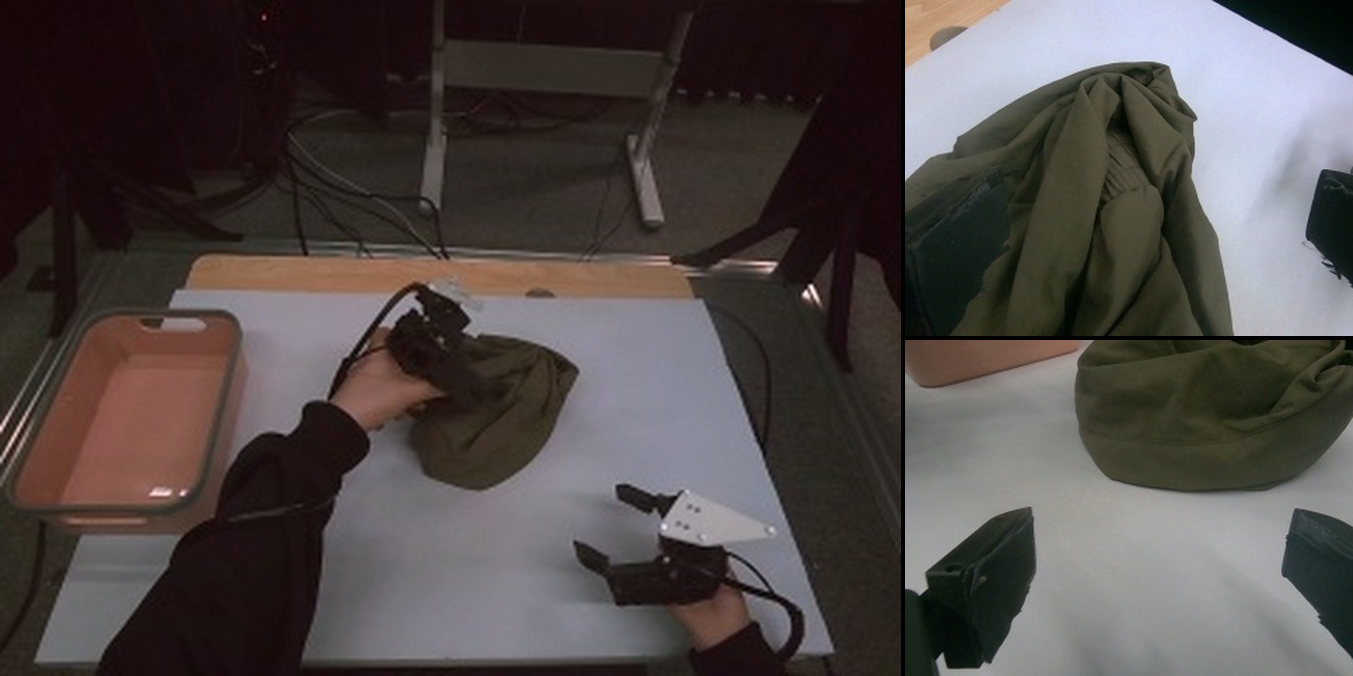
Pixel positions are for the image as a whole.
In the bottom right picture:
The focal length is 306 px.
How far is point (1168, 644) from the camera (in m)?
0.14
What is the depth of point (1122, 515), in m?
0.21
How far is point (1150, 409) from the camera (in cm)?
20.3
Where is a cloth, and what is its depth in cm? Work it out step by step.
Pixel: (1210, 418)
Opposite edges: (1078, 415), (1352, 415)
Apparent size = 1352 − 1078 = 274 px
Actual size ≈ 19.1 cm
Distance = focal length × actual size / apparent size = 306 × 19.1 / 274 = 21.3 cm
